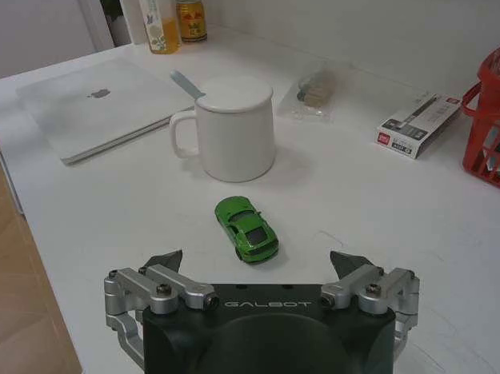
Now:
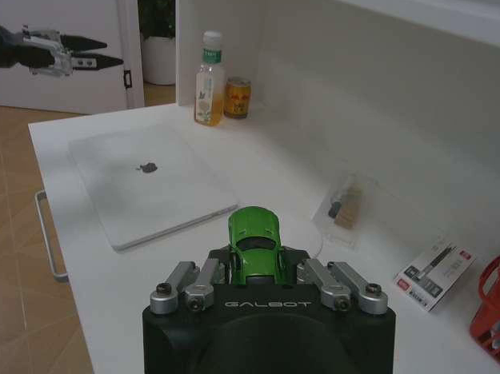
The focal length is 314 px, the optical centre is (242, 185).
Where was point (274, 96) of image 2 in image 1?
[233, 13]
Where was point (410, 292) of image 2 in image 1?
[392, 145]
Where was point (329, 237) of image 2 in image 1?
[298, 116]
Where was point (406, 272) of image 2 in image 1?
[384, 125]
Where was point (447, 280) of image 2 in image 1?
[432, 124]
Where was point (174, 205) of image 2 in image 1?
[127, 117]
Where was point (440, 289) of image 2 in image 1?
[425, 132]
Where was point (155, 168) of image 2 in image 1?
[107, 92]
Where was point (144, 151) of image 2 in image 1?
[95, 81]
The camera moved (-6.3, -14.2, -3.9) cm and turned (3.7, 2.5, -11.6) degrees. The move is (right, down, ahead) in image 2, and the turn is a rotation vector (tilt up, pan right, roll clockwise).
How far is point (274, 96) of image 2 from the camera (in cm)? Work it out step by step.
Same point in image 1: (233, 13)
Lens distortion: small
Corrected for the turn = (233, 13) rotated by (-3.7, -2.5, 11.6) degrees = (252, 39)
Disparity in y = 39 - 96 = -57 px
Pixels from centre = 39 - 185 = -146 px
Depth = (focal length · move down - pixels from centre · move ahead) / disparity = (314 · (-14.2) - (-146) · (-3.9)) / (-57) = (-4458.8 - 569.4) / (-57) = -5028.2 / (-57) = 88.2 cm
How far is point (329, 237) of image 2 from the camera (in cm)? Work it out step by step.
Same point in image 1: (298, 116)
Lens distortion: small
Corrected for the turn = (298, 116) rotated by (-3.7, -2.5, 11.6) degrees = (294, 148)
Disparity in y = 148 - 237 = -89 px
Pixels from centre = 148 - 185 = -37 px
Depth = (focal length · move down - pixels from centre · move ahead) / disparity = (314 · (-14.2) - (-37) · (-3.9)) / (-89) = (-4458.8 - 144.3) / (-89) = -4603.1 / (-89) = 51.7 cm
